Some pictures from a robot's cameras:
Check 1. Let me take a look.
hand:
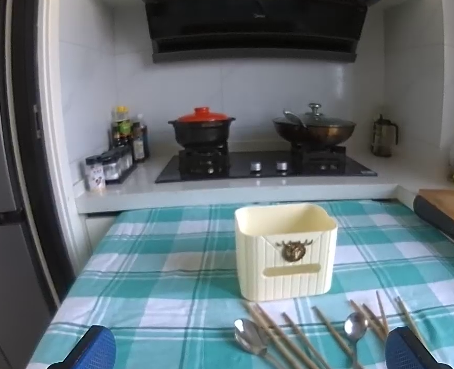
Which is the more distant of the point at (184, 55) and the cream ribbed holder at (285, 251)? point at (184, 55)
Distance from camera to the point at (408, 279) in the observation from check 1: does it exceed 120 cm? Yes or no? No
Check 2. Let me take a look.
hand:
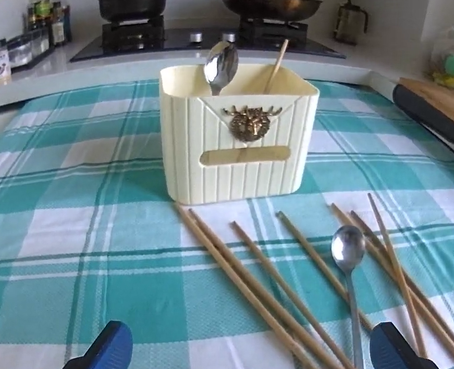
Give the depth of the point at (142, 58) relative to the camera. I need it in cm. 70.2
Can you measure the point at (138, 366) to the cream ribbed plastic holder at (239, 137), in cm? 22.4
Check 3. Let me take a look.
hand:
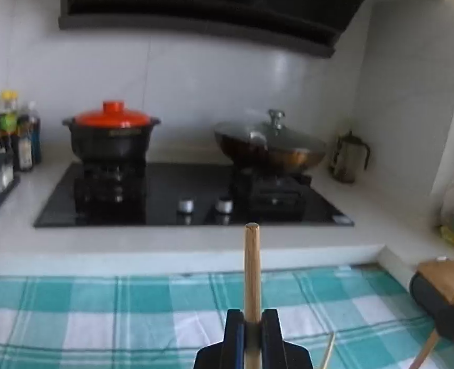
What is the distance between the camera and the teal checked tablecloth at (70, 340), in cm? 39.6
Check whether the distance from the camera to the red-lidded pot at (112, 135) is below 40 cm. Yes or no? No
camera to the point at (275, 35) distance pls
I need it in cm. 94.5
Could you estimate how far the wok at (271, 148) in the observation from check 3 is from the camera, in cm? 73.4
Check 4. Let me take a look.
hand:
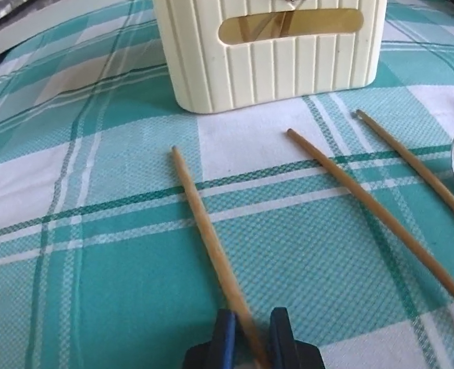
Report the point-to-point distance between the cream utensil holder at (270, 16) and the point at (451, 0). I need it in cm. 55.1
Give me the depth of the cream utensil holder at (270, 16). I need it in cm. 17.7
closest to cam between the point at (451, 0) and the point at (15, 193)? point at (15, 193)
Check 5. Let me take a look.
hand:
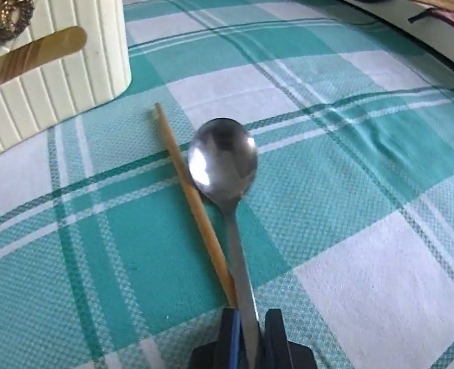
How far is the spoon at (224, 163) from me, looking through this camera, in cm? 16.3
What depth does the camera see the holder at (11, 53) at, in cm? 15.4
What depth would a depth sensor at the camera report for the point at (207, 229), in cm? 14.8
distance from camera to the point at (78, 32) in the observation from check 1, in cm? 95.1
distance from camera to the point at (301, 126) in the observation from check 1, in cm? 107.5
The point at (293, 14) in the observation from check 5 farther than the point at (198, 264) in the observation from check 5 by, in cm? 24.3
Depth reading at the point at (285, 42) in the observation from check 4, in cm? 19.0
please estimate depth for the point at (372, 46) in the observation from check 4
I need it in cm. 20.2
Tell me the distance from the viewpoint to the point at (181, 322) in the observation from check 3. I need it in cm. 47.3
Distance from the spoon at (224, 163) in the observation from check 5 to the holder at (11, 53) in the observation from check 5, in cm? 15.1
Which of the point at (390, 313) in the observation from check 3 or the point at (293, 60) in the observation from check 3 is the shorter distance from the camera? point at (390, 313) in the observation from check 3
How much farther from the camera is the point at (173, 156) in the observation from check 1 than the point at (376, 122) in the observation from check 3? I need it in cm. 36.0
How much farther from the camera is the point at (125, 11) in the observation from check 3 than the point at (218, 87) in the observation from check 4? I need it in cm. 61.3
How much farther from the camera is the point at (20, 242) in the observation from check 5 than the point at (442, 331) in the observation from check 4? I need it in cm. 4.1
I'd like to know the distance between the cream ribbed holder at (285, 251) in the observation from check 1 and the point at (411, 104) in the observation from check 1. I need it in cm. 107.2
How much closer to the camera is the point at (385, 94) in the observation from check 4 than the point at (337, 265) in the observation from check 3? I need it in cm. 45.1
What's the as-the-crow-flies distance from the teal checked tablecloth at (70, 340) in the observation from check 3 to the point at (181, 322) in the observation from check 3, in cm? 18.2
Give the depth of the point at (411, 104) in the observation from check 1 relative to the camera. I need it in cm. 117.5
